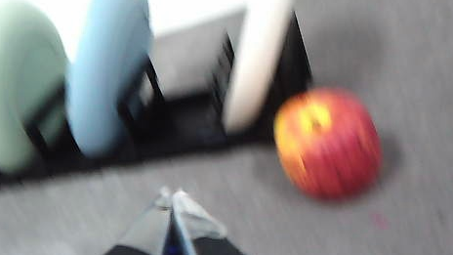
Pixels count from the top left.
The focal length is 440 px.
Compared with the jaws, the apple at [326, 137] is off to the right.
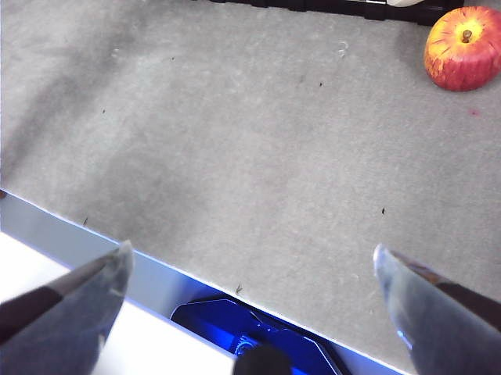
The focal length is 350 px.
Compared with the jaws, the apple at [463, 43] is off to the right.
